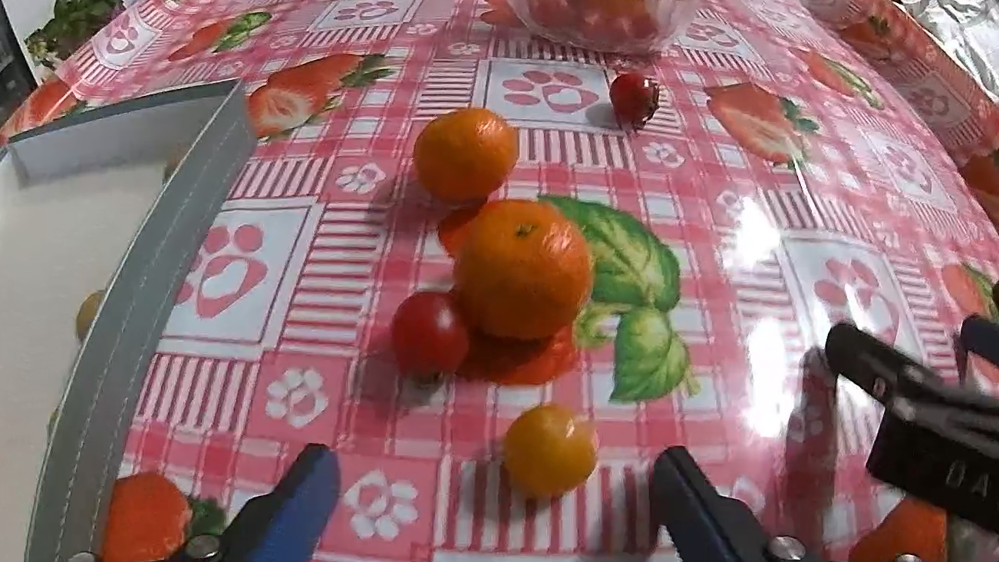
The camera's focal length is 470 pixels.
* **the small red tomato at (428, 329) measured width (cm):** 2.0
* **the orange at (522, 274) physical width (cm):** 3.8
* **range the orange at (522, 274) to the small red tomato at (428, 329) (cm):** 2.8
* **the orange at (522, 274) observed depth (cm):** 12.1
